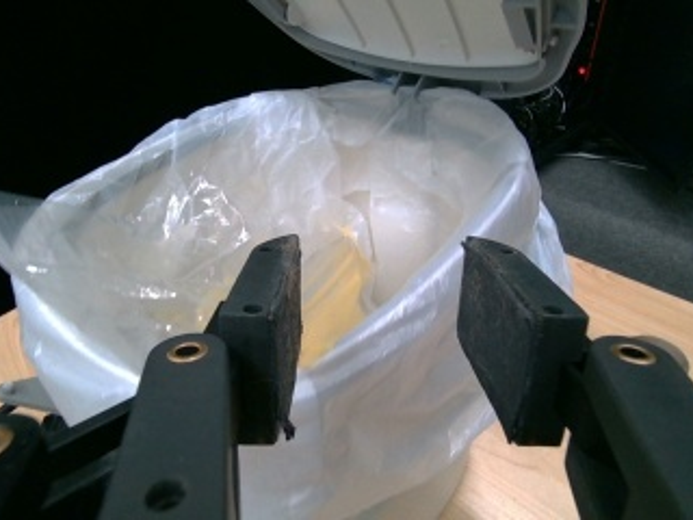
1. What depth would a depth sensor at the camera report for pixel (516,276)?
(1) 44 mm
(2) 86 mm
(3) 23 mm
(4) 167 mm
(2)
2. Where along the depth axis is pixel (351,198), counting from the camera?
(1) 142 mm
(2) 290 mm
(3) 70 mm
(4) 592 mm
(2)
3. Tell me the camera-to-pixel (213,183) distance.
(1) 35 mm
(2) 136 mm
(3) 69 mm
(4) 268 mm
(4)
